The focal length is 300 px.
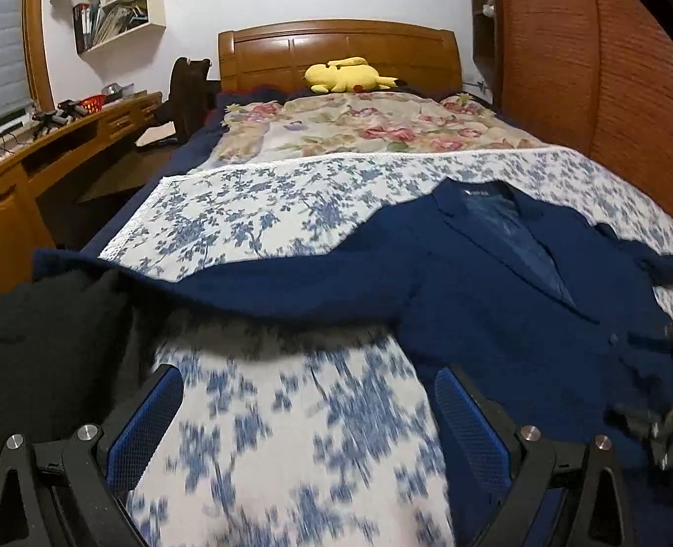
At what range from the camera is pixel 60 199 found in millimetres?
725

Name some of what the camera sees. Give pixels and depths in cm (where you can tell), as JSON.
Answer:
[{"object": "black garment", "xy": [20, 362]}, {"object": "wooden headboard", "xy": [341, 47], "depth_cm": 137.3}, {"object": "floral sheet", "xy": [291, 446], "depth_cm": 18.7}, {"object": "slatted wardrobe", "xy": [612, 76]}, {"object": "yellow plush toy", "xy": [348, 74], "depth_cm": 131.7}]

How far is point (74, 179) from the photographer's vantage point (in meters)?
0.808

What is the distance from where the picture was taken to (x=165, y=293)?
0.772 feet

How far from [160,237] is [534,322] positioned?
0.506 metres

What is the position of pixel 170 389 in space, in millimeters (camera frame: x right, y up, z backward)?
(-58, -41, -91)

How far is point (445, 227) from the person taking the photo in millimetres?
396

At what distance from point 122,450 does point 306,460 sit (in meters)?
0.152

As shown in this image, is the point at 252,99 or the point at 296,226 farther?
the point at 252,99

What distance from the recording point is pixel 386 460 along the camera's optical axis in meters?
0.178

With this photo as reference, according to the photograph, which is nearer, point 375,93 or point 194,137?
point 194,137

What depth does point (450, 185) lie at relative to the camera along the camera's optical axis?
0.472 metres

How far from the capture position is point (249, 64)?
135.4 cm

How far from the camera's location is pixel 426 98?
4.609ft

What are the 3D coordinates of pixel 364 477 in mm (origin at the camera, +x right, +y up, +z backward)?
(21, -133, -168)

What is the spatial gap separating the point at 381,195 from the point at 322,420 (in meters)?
0.388

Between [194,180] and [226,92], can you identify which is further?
[226,92]

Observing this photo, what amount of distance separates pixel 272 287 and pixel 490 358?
206mm
